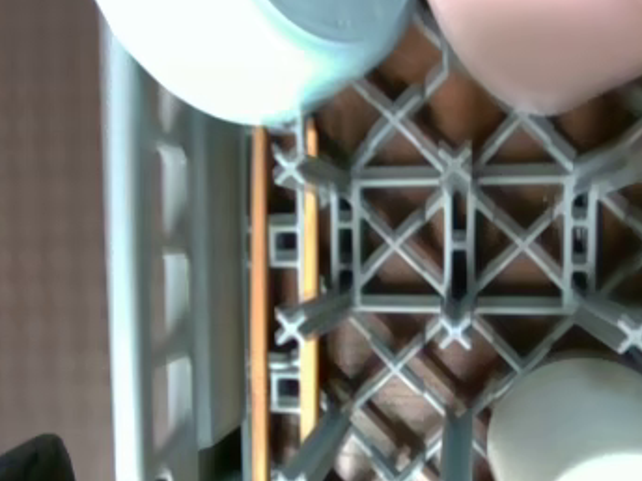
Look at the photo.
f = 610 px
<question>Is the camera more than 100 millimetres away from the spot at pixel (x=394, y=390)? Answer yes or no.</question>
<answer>yes</answer>
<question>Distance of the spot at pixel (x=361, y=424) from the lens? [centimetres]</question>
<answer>28.5 centimetres</answer>
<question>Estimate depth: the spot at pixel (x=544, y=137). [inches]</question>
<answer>9.9 inches</answer>
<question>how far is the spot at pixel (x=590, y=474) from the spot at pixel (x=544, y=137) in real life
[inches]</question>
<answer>5.6 inches</answer>
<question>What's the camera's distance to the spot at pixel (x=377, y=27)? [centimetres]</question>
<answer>20.6 centimetres</answer>
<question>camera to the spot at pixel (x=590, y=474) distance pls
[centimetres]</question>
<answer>16.2 centimetres</answer>
